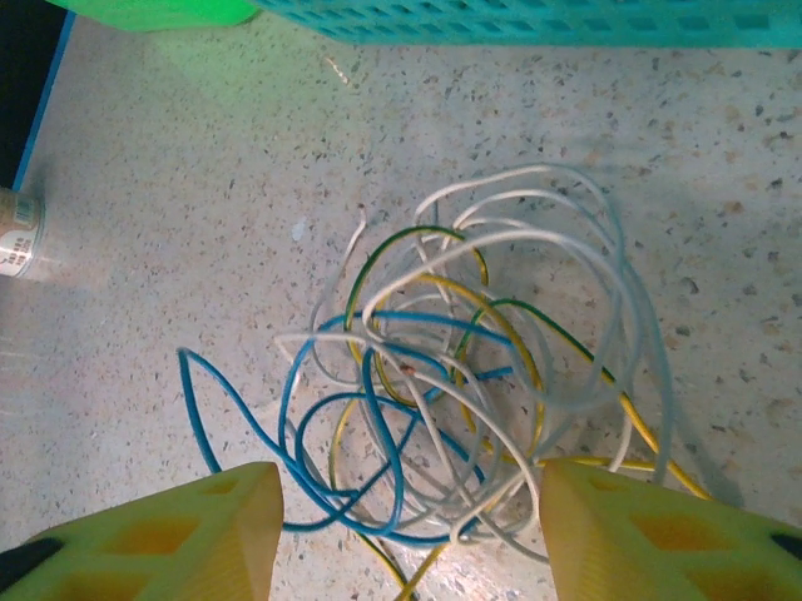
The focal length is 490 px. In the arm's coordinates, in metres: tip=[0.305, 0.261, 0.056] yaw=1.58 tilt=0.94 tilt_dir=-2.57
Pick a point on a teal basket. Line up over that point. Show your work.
Teal basket: pixel (681, 24)
Spot straight below the gripper: (507, 478)
Error right in the image ~ 0.057 m
Error up in the image ~ 0.093 m
Image right, in the arm's axes = (cos(yaw), sin(yaw)) = (cos(1.58), sin(1.58)) = (-0.009, 1.000)
Image up, in the arm's axes = (-sin(yaw), cos(yaw)) = (-1.000, -0.009)
Move = error right * image right + error up * image up = 0.057 * (-0.009, 1.000) + 0.093 * (-1.000, -0.009) = (-0.094, 0.056) m
Goal = tip + move = (0.305, 0.261) + (-0.094, 0.056) = (0.211, 0.317) m
Length of the move = sqrt((-0.094)**2 + 0.056**2) = 0.109 m
Lined up before the move (within 0.02 m)? 0.109 >= 0.02, so no
